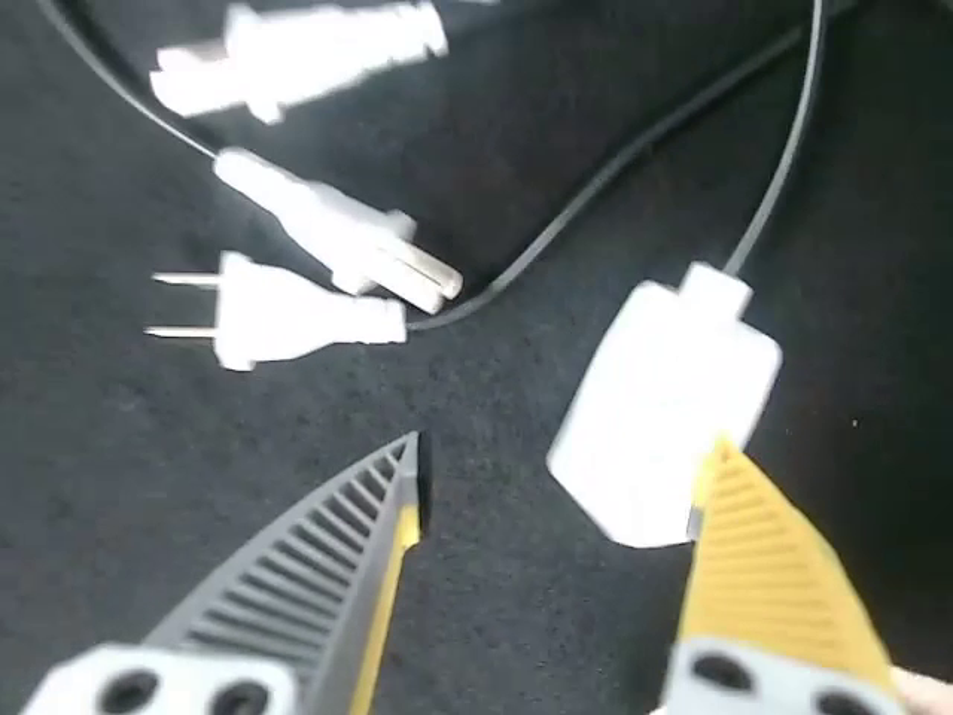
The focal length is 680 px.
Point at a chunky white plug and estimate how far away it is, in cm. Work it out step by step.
Pixel: (273, 313)
Endpoints: (264, 361), (291, 272)
Apparent size = √((291 − 264)² + (361 − 272)²) = 93 px
Physical size ≈ 2.1 cm
Distance from the camera = focal length × physical size ÷ apparent size = 680 × 2.1 ÷ 93 = 15.4 cm
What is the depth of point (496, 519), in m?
0.176
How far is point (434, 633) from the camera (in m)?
0.191
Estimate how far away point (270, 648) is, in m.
0.080
